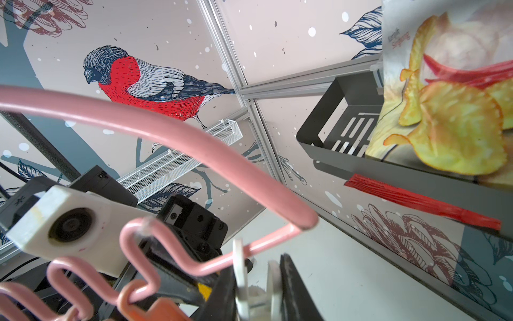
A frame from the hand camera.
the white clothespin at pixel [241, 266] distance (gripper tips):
25 millimeters.
